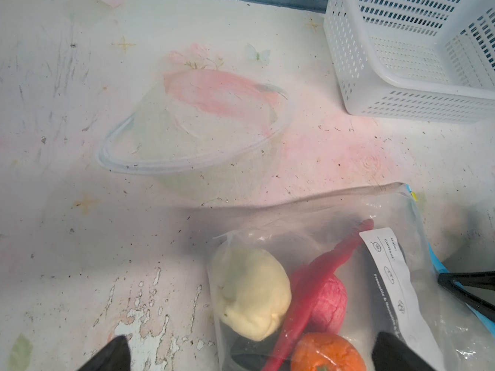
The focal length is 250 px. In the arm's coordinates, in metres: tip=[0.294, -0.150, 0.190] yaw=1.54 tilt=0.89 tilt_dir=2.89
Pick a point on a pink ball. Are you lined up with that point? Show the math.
Pink ball: at (329, 310)
Spot straight below the gripper: (200, 324)
Error right in the picture ≈ 0.115 m
Error up in the picture ≈ 0.012 m
Picture right, in the arm's axes = (cos(yaw), sin(yaw)) = (cos(1.54), sin(1.54)) = (0.031, 1.000)
Picture up, in the arm's axes = (-sin(yaw), cos(yaw)) = (-1.000, 0.031)
Move = error right × picture right + error up × picture up = 0.115 × (0.031, 1.000) + 0.012 × (-1.000, 0.031) = (-0.008, 0.115) m
New position = tip + move = (0.294, -0.150) + (-0.008, 0.115) = (0.286, -0.035) m
Distance to move = √((-0.008)² + 0.115²) = 0.115 m
Lined up (within 0.02 m)? 0.115 ≥ 0.02, so no
